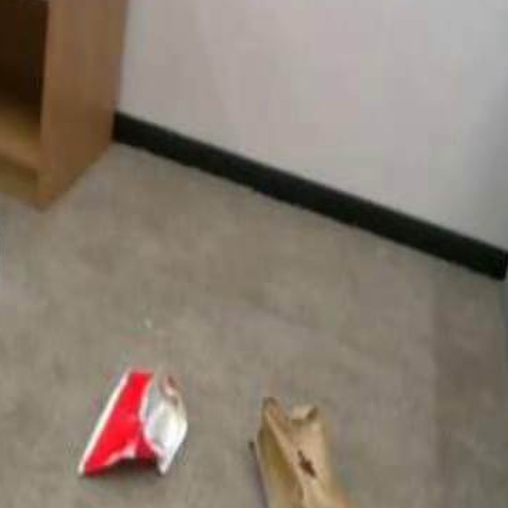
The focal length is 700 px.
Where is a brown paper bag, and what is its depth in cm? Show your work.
Pixel: (304, 493)
Opposite edges: (268, 505), (340, 483)
Span in the image = sqrt((340 - 268)^2 + (505 - 483)^2) = 75 px
True span: about 8.4 cm
Depth = focal length * true span / span in the image = 700 * 8.4 / 75 = 78.4 cm
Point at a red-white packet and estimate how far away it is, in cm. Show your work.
Pixel: (136, 424)
Opposite edges: (100, 414), (179, 451)
Span in the image = sqrt((179 - 100)^2 + (451 - 414)^2) = 87 px
True span: about 10.0 cm
Depth = focal length * true span / span in the image = 700 * 10.0 / 87 = 80.5 cm
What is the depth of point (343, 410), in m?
0.969
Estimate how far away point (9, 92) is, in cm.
135.9
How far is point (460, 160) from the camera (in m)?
1.321
